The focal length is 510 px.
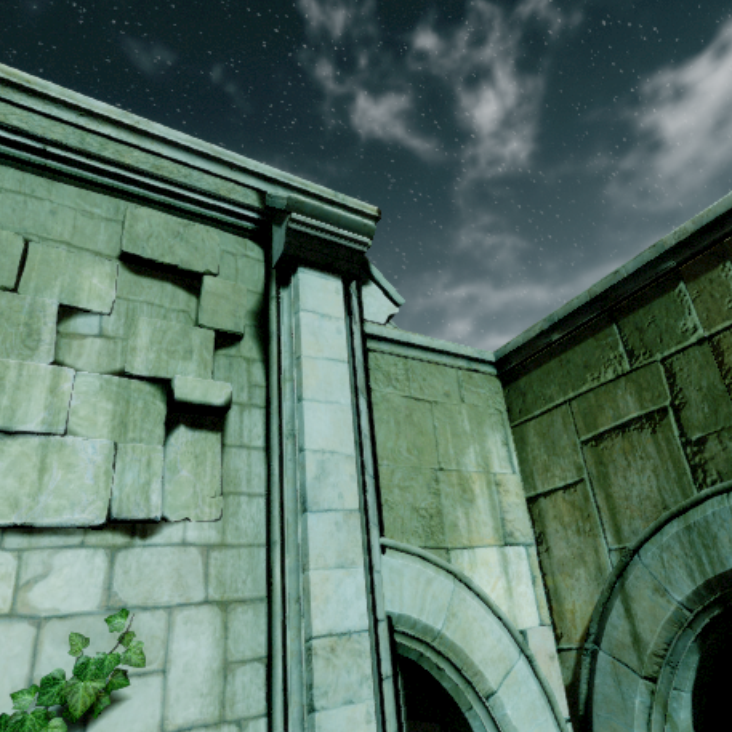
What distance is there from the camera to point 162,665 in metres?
3.44

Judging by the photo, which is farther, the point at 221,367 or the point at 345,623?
the point at 221,367

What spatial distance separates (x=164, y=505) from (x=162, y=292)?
1884mm

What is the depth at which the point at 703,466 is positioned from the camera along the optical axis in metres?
4.37

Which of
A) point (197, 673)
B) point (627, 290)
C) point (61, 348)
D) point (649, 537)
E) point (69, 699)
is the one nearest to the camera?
point (69, 699)

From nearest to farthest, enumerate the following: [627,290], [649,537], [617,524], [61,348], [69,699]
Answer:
[69,699] → [61,348] → [649,537] → [617,524] → [627,290]

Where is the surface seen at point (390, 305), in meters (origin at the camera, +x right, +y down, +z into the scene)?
(0.32, -0.73, 6.38)

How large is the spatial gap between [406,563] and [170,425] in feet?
8.11

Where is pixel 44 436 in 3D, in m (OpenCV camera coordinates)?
(-2.19, 0.50, 3.68)

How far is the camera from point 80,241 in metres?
4.54

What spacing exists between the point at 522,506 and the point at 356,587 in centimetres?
294

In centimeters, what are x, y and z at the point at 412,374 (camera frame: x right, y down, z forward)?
(58, 11, 613)

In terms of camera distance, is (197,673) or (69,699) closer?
(69,699)

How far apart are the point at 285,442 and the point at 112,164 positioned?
9.57 feet

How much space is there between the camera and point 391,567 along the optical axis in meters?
4.70

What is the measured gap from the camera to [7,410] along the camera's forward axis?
11.9 feet

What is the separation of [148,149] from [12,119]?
0.99m

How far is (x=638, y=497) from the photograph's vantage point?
4.86m

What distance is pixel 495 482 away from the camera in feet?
19.7

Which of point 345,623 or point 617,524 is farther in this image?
point 617,524

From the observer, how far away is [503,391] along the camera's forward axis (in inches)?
267

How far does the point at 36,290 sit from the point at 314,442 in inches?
94.8

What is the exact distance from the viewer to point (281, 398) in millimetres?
4568
